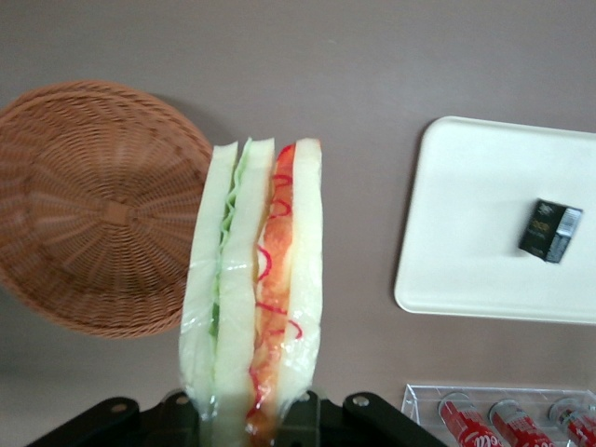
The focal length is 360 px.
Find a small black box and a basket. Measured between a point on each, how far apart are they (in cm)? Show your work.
Small black box: at (553, 223), depth ~ 44.9 cm
Basket: at (104, 167), depth ~ 42.1 cm
Difference across the image ~ 55.0 cm
Depth difference = 44.9 - 42.1 = 2.8 cm
Total distance = sqrt(difference across the image**2 + depth difference**2) = sqrt(55.0**2 + 2.8**2) = 55.1 cm
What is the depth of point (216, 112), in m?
0.429
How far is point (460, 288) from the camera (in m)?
0.512
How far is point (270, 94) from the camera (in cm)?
42.8
